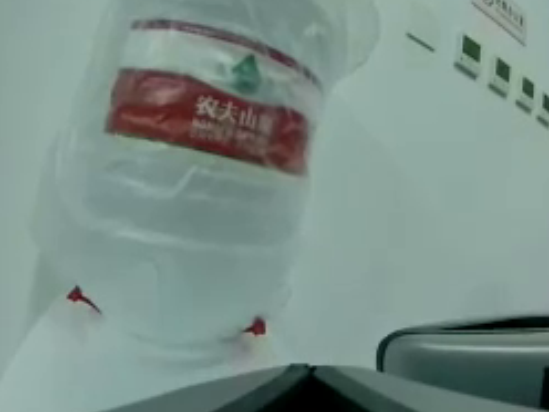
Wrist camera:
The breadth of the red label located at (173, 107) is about forty-nine millimetres.
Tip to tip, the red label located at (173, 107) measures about one hundred sixty-seven millimetres.
